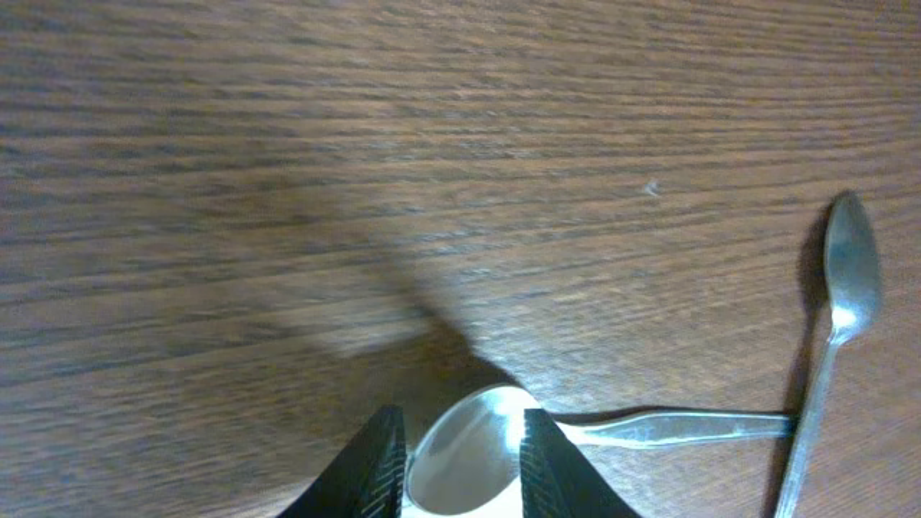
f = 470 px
Relative to where the hand is now, is the metal spoon @ column 852, row 259 left or right? Reply in plain English.

Right, as far as I can tell.

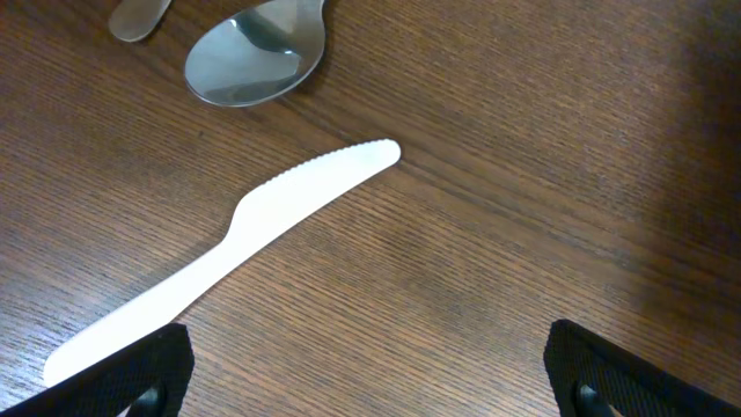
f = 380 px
Relative to where the hand is now, is the metal utensil @ column 127, row 23 left or right? Reply in plain English.

Left, as far as I can tell.

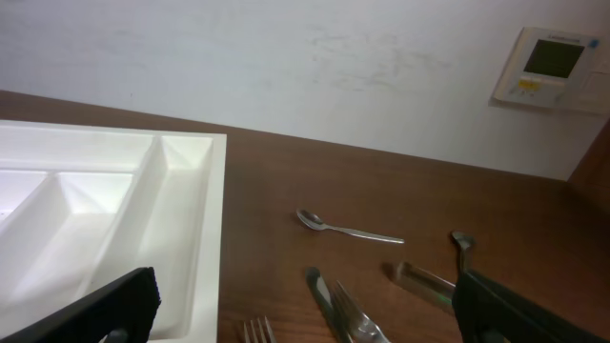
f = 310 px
Relative to where the hand is now, is the fork @ column 363, row 329 left or right? Reply in plain English.

Right, as far as I can tell.

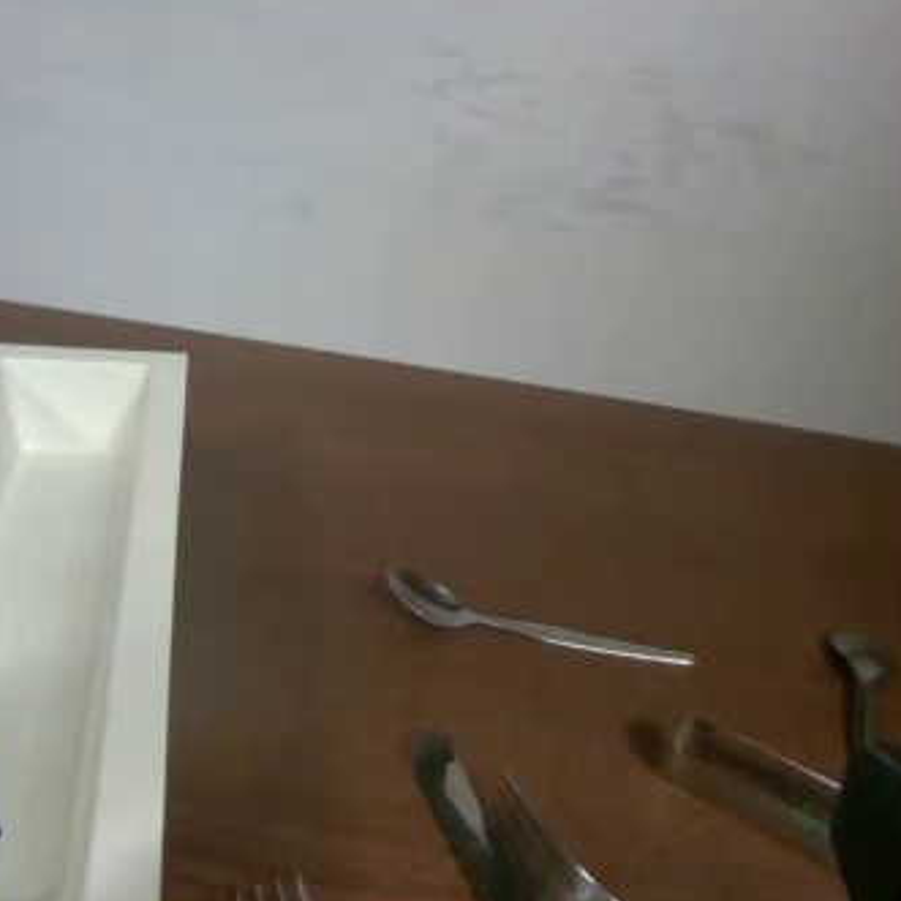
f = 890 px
Relative to where the hand is now, is the metal utensil @ column 866, row 662 left or right? Reply in plain English.

Right, as far as I can tell.

